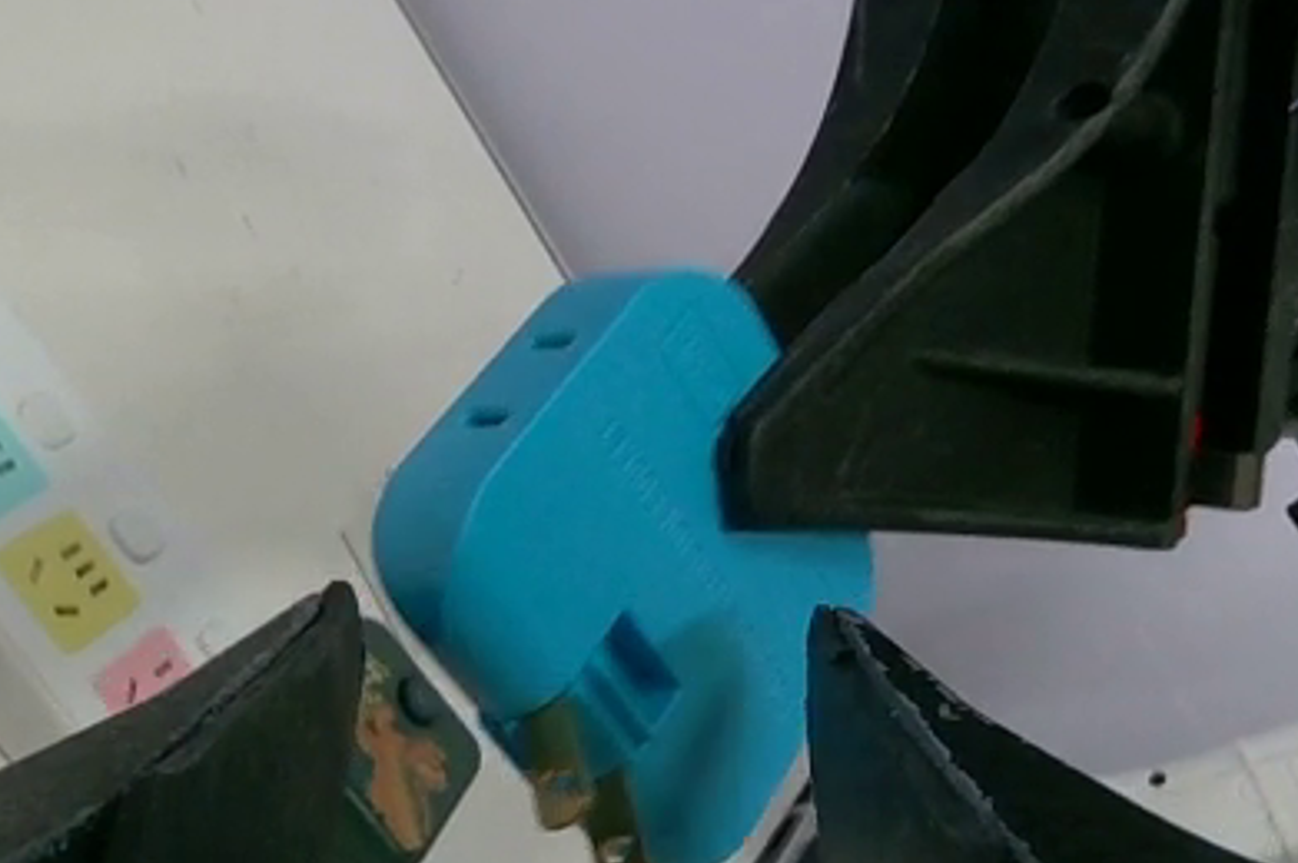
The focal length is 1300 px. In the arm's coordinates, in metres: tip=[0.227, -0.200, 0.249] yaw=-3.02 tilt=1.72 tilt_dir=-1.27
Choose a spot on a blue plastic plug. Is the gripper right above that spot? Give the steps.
Blue plastic plug: pixel (559, 555)
Where the gripper would land: (581, 627)
Error right in the image ≈ -0.010 m
Error up in the image ≈ -0.002 m
Image right, in the arm's axes = (cos(yaw), sin(yaw)) = (cos(-3.02), sin(-3.02)) = (-0.993, -0.121)
Image up, in the arm's axes = (-sin(yaw), cos(yaw)) = (0.121, -0.993)
Move = error right * image right + error up * image up = -0.010 * (-0.993, -0.121) + (-0.002) * (0.121, -0.993) = (0.010, 0.003) m
Goal = tip + move = (0.227, -0.200) + (0.010, 0.003) = (0.237, -0.197) m
Length of the move = sqrt(0.010^2 + 0.003^2) = 0.010 m
Lined up (within 0.02 m)? 0.010 < 0.02, so yes
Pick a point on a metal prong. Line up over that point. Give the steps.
Metal prong: pixel (559, 778)
Where the gripper would land: (581, 627)
Error right in the image ≈ 0.005 m
Error up in the image ≈ -0.015 m
Image right, in the arm's axes = (cos(yaw), sin(yaw)) = (cos(-3.02), sin(-3.02)) = (-0.993, -0.121)
Image up, in the arm's axes = (-sin(yaw), cos(yaw)) = (0.121, -0.993)
Move = error right * image right + error up * image up = 0.005 * (-0.993, -0.121) + (-0.015) * (0.121, -0.993) = (-0.007, 0.014) m
Goal = tip + move = (0.227, -0.200) + (-0.007, 0.014) = (0.220, -0.186) m
Length of the move = sqrt((-0.007)^2 + 0.014^2) = 0.016 m
Lined up before the move (within 0.02 m)? 0.016 < 0.02, so yes
